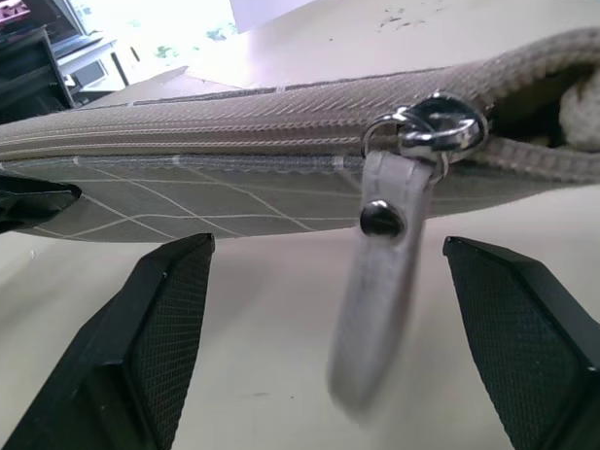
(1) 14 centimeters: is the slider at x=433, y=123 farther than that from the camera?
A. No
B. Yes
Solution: A. No
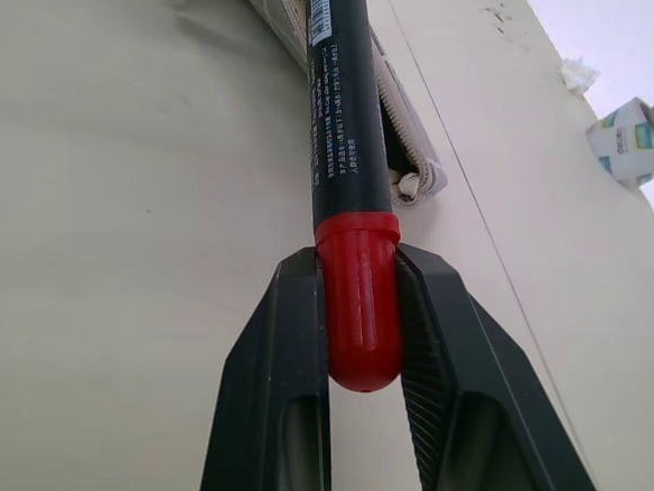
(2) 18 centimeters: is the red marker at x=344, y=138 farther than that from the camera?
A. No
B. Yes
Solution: A. No
